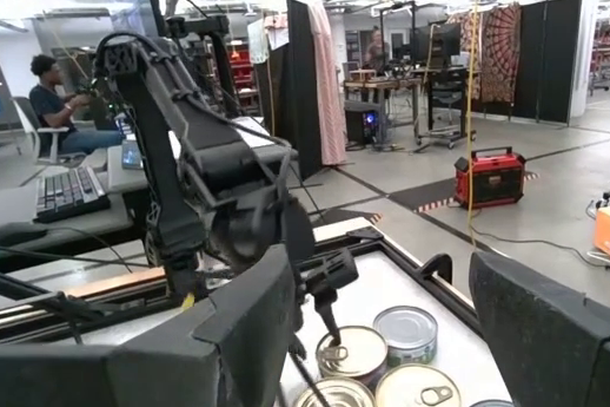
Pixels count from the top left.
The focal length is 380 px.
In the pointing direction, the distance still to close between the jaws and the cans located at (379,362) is twenty-five centimetres.
